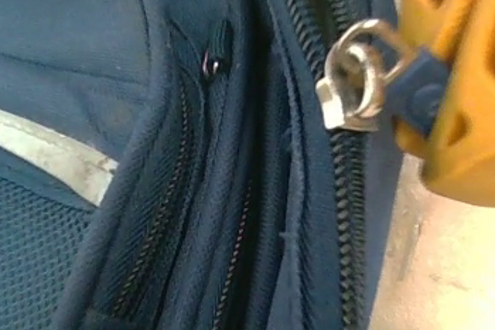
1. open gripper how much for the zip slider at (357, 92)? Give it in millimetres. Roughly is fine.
17 mm
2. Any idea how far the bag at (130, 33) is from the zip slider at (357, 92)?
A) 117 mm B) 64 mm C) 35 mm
B)
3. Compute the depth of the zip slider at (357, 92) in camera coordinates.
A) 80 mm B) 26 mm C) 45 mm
A)
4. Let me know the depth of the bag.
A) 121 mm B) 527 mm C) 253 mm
A)
